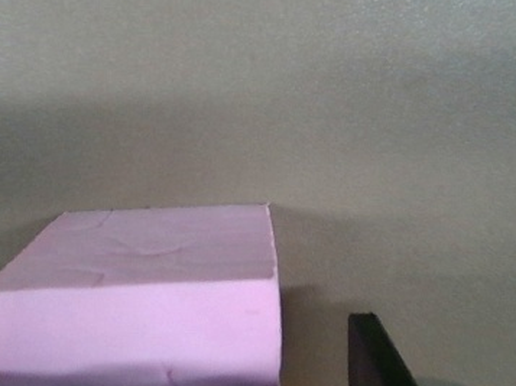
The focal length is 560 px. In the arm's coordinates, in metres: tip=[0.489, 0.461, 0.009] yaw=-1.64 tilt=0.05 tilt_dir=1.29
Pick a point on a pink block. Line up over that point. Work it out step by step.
Pink block: at (130, 326)
Spot straight below the gripper: (186, 321)
Error right in the picture ≈ -0.006 m
Error up in the picture ≈ 0.022 m
Picture right, in the arm's axes = (cos(yaw), sin(yaw)) = (cos(-1.64), sin(-1.64)) = (-0.069, -0.998)
Picture up, in the arm's axes = (-sin(yaw), cos(yaw)) = (0.998, -0.069)
Move = error right × picture right + error up × picture up = -0.006 × (-0.069, -0.998) + 0.022 × (0.998, -0.069) = (0.022, 0.004) m
Target = tip + move = (0.489, 0.461) + (0.022, 0.004) = (0.511, 0.465) m
Distance to move = √(0.022² + 0.004²) = 0.022 m
Already lined up (within 0.02 m)? 0.022 ≥ 0.02, so no
